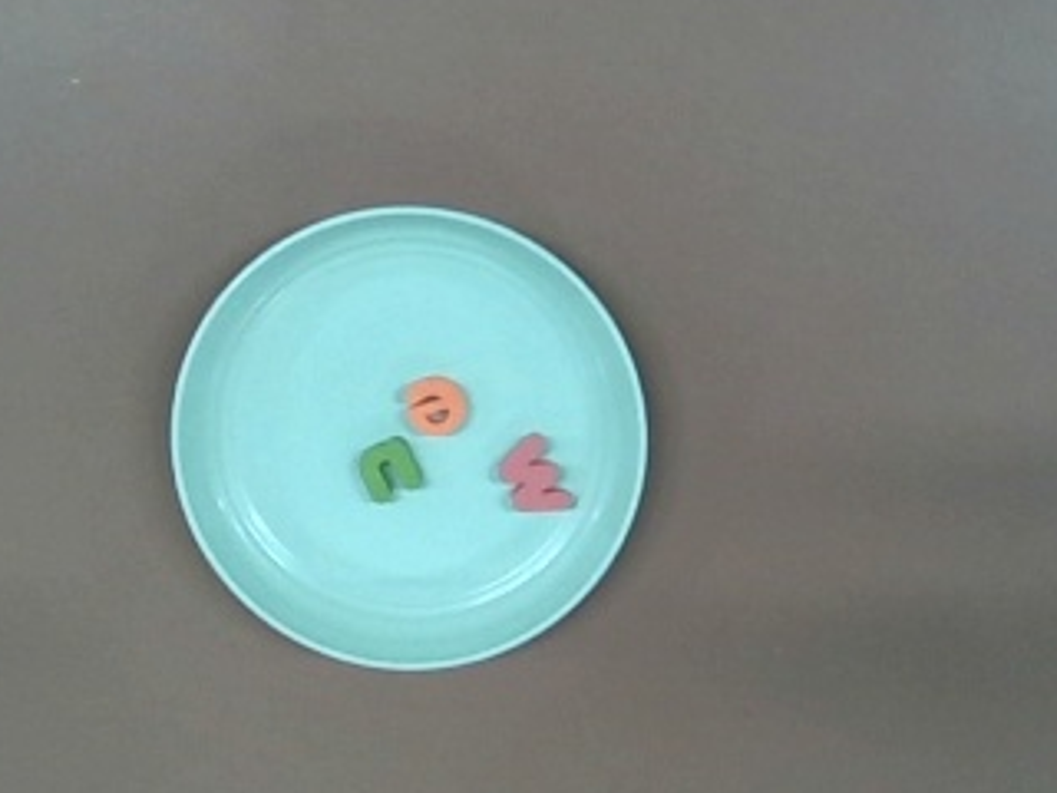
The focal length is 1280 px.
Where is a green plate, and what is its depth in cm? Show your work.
Pixel: (289, 517)
Edges: (170, 437), (649, 437)
Span in pixels = 649 - 170 = 479 px
Physical span: about 20.1 cm
Depth = focal length * physical span / span in pixels = 1280 * 20.1 / 479 = 53.7 cm
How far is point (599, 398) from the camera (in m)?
0.542
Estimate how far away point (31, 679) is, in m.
0.582
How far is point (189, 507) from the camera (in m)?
0.540
